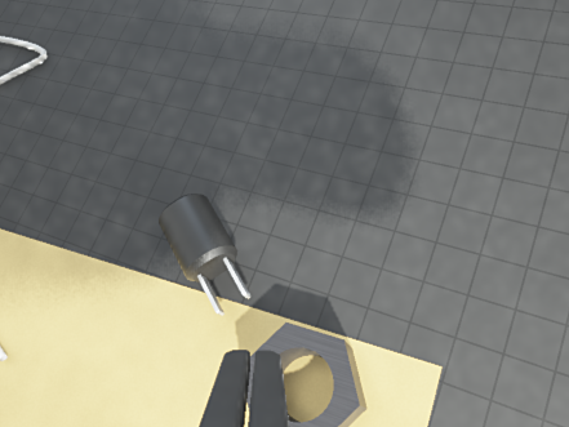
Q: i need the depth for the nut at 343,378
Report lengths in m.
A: Depth: 0.181 metres.
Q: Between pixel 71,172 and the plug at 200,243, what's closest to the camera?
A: The plug at 200,243 is closer.
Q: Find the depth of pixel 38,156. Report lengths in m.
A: The camera is 0.286 metres from pixel 38,156.
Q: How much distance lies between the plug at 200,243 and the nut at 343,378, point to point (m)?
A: About 0.078 metres, straight-line.
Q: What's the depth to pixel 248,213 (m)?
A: It's roughly 0.239 metres from the lens.
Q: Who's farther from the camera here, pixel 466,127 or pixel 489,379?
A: That's pixel 466,127.
